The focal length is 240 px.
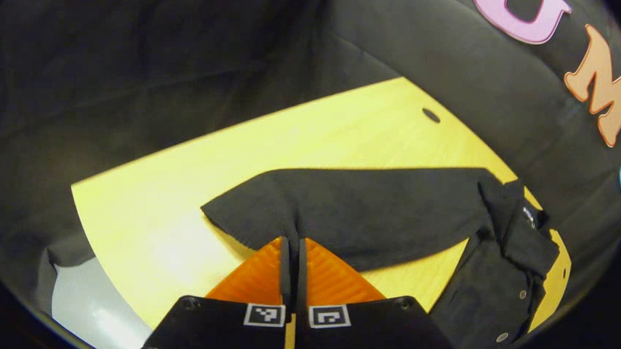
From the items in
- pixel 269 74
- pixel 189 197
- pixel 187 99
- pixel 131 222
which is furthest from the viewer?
pixel 269 74

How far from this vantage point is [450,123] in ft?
1.567

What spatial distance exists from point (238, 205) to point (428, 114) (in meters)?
0.464

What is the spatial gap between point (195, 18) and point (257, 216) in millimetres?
474

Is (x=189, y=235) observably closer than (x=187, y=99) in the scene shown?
Yes

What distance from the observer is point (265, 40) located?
1.835ft

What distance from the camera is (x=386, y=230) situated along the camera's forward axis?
21.2 cm

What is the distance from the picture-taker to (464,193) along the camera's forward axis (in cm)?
29.1

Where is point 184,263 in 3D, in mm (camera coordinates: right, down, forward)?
(-87, 75, 138)

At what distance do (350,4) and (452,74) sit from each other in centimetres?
44.7

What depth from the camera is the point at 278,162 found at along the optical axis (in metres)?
0.230

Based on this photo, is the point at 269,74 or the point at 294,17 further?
the point at 269,74

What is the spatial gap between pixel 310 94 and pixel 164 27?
667 mm

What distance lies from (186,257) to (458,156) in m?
0.452

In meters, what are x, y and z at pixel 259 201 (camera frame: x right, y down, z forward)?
(-0.040, 0.025, 0.179)

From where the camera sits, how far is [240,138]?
23.1 centimetres

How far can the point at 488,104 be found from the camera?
51.1cm

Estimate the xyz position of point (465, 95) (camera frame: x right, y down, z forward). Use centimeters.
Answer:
(47.2, -24.7, 54.6)

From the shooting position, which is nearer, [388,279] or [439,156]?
[388,279]

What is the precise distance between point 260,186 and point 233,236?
55 millimetres

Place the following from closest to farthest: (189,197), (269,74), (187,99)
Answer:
(189,197) → (187,99) → (269,74)

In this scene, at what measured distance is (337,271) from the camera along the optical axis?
104 mm

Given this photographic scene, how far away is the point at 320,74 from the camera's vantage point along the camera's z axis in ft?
2.711
